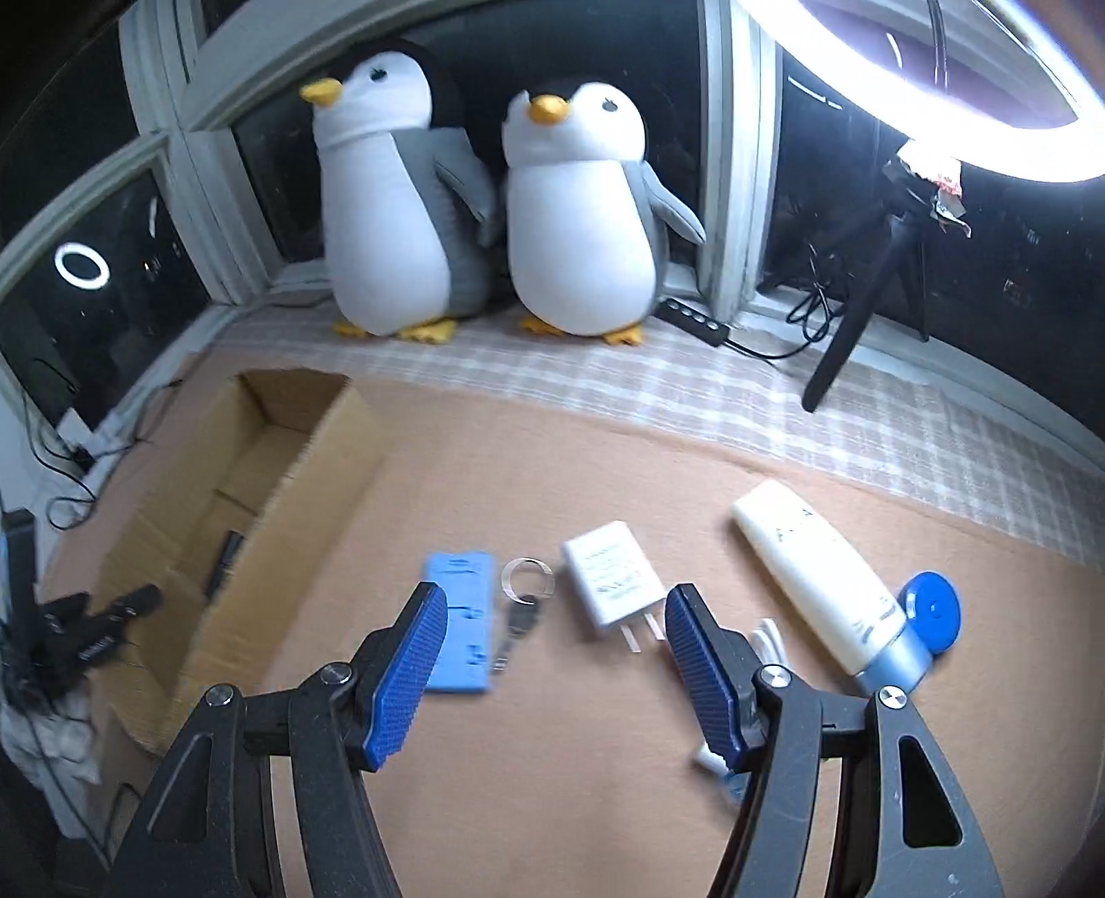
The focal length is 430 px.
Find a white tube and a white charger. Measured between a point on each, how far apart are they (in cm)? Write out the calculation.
White tube: pixel (822, 588), depth ≈ 17.6 cm
White charger: pixel (608, 581), depth ≈ 19.6 cm
Difference across the image ≈ 10.7 cm
Depth difference = 19.6 − 17.6 = 2.0 cm
Distance = √(difference across the image² + depth difference²) = √(10.7² + 2.0²) = 10.9 cm
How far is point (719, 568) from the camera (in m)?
0.21
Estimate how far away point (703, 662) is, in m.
0.08
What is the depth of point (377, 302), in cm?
33.6
